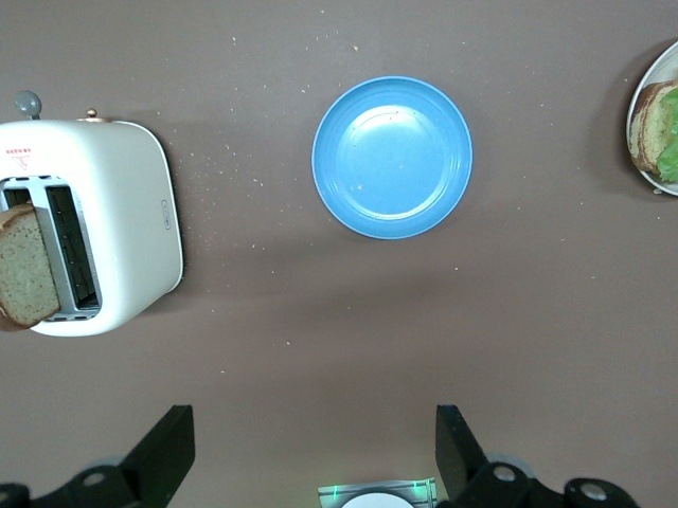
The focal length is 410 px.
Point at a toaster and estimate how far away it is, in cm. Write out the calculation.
Location: (92, 174)
Endpoints: (72, 120), (110, 329)
Span in pixels = √((110 − 72)² + (329 − 120)²) = 212 px
Physical span ≈ 21.5 cm
Distance = focal length × physical span / span in pixels = 410 × 21.5 / 212 = 41.6 cm
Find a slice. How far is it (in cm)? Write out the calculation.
Location: (29, 301)
Endpoints: (30, 204), (30, 326)
Span in pixels = 326 − 204 = 122 px
Physical span ≈ 11.8 cm
Distance = focal length × physical span / span in pixels = 410 × 11.8 / 122 = 39.7 cm
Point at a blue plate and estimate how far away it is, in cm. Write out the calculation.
Location: (392, 158)
Endpoints: (391, 76), (391, 238)
Span in pixels = 238 − 76 = 162 px
Physical span ≈ 19.9 cm
Distance = focal length × physical span / span in pixels = 410 × 19.9 / 162 = 50.4 cm
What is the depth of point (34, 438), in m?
0.67
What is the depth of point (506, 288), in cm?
57.9
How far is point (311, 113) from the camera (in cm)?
52.0
